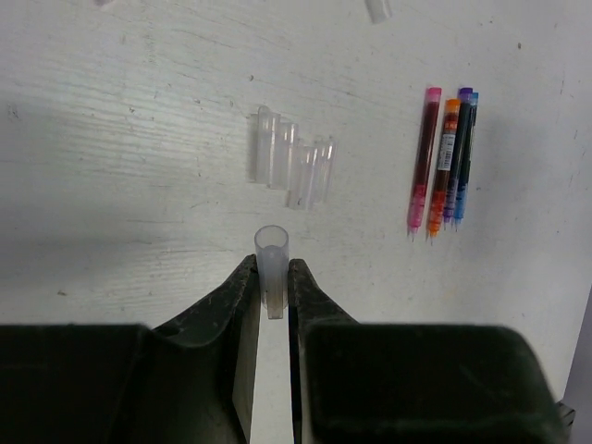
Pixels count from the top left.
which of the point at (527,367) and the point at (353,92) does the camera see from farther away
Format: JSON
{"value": "point at (353,92)"}
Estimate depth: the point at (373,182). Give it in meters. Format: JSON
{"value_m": 0.270}
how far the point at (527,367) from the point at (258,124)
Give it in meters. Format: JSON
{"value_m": 0.194}
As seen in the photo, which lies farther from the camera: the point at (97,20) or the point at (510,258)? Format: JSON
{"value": "point at (510,258)"}
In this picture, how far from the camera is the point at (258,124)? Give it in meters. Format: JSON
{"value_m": 0.208}
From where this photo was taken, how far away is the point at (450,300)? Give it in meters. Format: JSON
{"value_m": 0.363}
